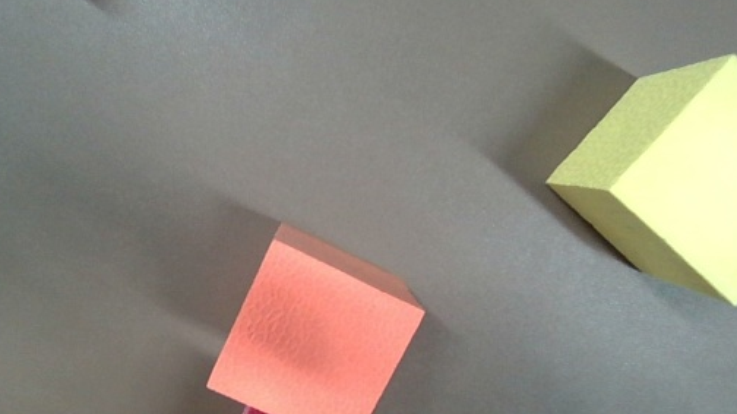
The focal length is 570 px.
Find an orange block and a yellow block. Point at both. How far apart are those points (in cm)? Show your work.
Orange block: pixel (326, 324), depth ~ 20.2 cm
Yellow block: pixel (673, 176), depth ~ 19.4 cm
Offset in the image plane ~ 13.0 cm
Depth offset = 20.2 - 19.4 = 0.8 cm
Straight-line distance = sqrt(offset in the image plane**2 + depth offset**2) = sqrt(13.0**2 + 0.8**2) = 13.0 cm
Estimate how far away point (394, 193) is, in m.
0.25
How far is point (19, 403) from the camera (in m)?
0.27
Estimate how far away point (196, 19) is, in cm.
24.3
